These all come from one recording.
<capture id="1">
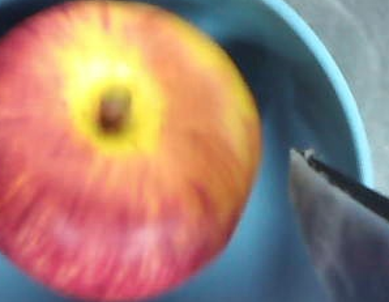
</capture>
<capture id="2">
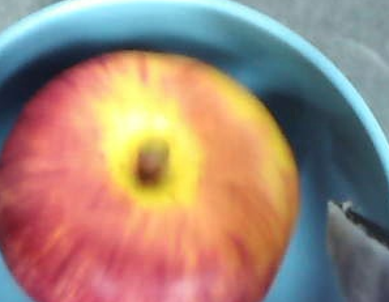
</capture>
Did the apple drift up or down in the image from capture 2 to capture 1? up
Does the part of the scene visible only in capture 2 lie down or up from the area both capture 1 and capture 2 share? up
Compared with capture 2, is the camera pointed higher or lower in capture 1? lower
